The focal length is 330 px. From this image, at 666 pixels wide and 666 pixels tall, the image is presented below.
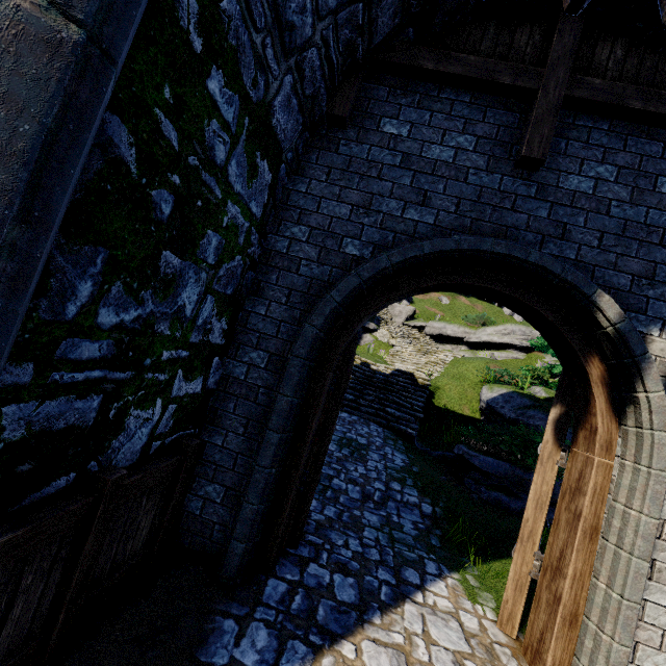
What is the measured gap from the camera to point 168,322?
8.06 feet

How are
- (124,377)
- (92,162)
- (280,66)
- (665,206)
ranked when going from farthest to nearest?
(665,206) > (280,66) > (124,377) > (92,162)

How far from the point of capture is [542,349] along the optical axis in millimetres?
14953

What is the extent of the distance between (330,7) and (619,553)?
5.36m

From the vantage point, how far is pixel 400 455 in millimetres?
8922

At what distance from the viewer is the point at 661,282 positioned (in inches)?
131

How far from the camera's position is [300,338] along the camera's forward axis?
3.33 meters

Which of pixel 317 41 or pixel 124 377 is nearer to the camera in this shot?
pixel 124 377

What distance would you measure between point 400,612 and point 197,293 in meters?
3.80

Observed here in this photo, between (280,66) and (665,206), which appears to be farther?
(665,206)

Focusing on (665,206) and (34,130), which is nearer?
(34,130)

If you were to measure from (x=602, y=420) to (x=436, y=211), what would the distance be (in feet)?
8.82

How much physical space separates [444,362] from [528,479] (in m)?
10.8

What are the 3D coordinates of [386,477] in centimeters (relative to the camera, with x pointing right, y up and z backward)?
(117, -315, -728)

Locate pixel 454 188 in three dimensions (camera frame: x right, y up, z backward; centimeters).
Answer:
(132, 157, -363)

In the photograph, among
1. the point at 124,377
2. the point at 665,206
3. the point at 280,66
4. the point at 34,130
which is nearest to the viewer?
the point at 34,130

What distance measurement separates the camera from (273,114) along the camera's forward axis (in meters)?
3.01

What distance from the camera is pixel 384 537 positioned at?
502 cm

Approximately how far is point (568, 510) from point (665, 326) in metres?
2.07

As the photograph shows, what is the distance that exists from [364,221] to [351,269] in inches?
22.1

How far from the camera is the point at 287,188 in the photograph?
12.5 feet

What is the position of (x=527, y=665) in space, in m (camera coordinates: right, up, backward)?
(1.93, -3.30, -3.30)

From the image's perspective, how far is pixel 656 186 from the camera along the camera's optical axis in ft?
11.3
